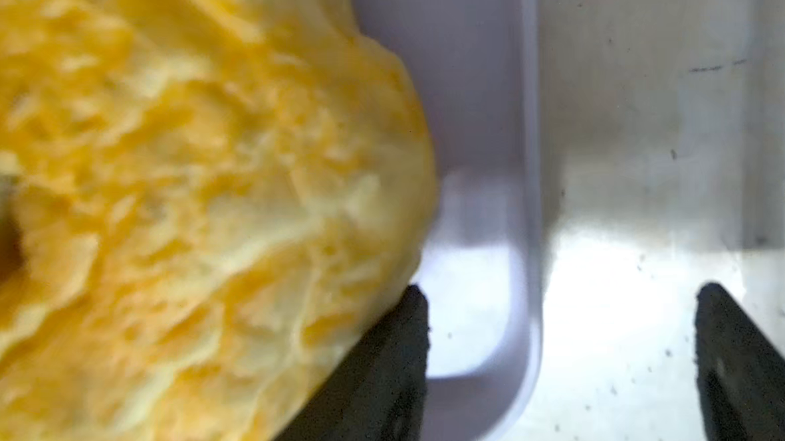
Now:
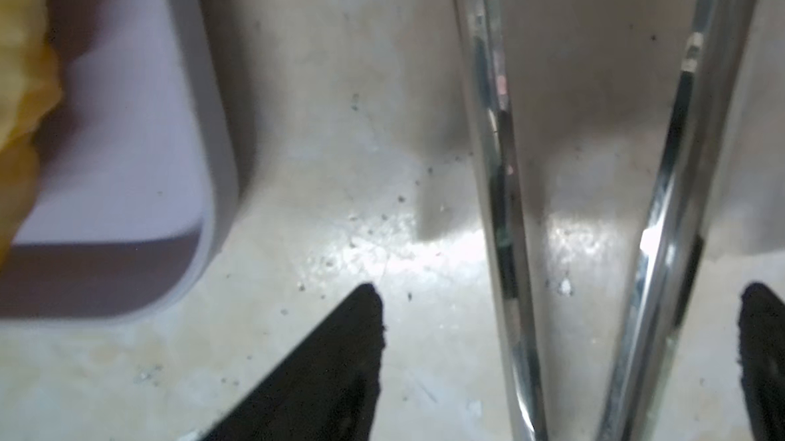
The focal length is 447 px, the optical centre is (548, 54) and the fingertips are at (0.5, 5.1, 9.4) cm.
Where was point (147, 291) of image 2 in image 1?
[481, 420]
